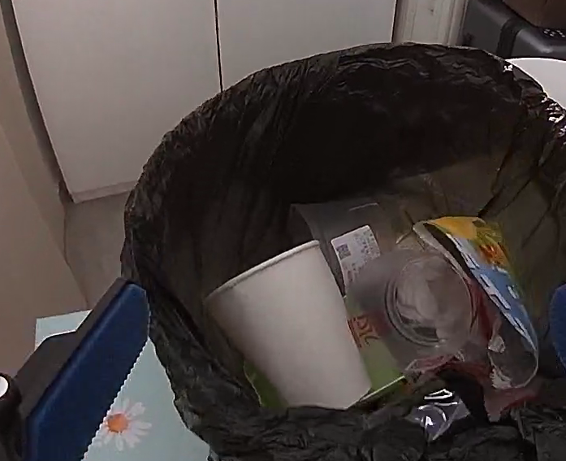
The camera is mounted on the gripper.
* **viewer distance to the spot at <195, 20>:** 44.7 in
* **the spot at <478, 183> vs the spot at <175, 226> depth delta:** 3.3 in
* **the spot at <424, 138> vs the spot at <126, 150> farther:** the spot at <126, 150>
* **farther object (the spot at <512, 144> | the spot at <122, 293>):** the spot at <512, 144>
